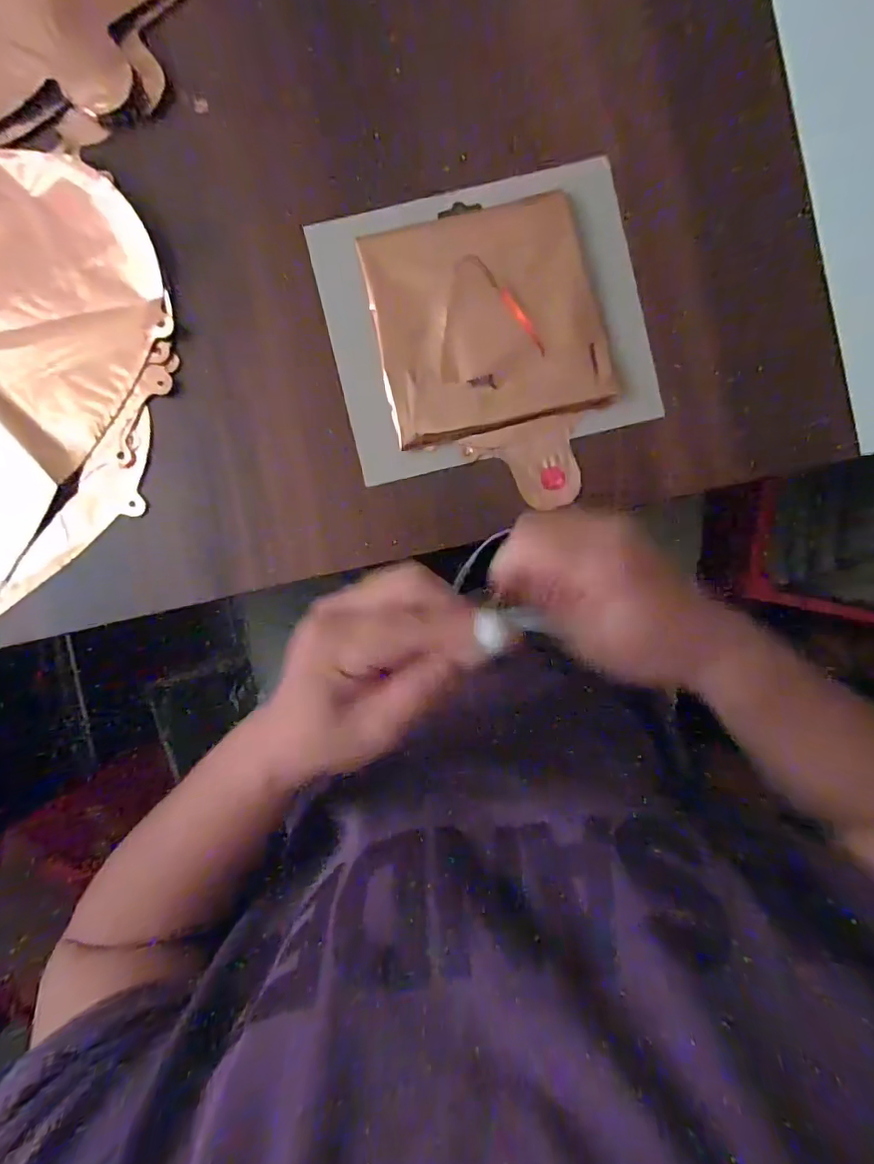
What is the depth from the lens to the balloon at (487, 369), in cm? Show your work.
Opposite edges: (473, 209), (541, 510)
Physical size across the line of sight ~ 18.8 cm
Apparent size = sqrt((541 - 473)**2 + (510 - 209)**2) = 309 px
Focal length ~ 510 px
Distance from the camera = focal length * physical size / apparent size = 510 * 18.8 / 309 = 31.0 cm
